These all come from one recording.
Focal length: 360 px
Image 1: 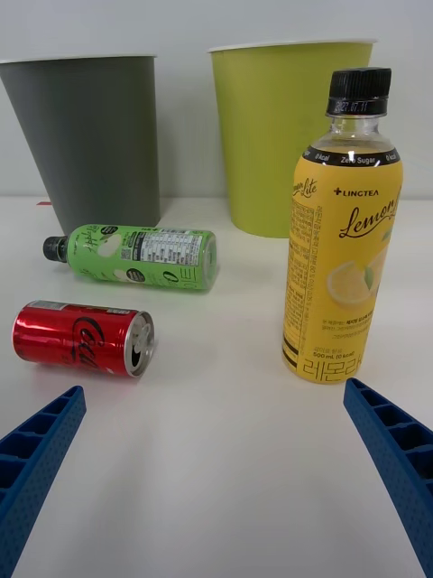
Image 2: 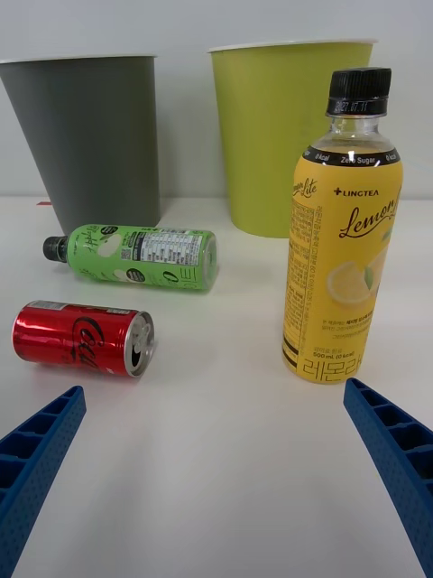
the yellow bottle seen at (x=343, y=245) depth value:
21 centimeters.
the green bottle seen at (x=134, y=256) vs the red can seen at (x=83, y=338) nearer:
The red can.
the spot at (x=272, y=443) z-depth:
23 centimeters.
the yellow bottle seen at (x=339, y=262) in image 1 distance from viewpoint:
21 centimeters.
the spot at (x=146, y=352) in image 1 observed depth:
30 centimeters.
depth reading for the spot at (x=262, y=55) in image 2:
37 centimeters.
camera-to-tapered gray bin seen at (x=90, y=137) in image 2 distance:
42 centimeters.
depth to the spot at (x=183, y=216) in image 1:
59 centimeters.
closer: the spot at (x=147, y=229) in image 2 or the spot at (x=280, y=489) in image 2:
The spot at (x=280, y=489) in image 2.
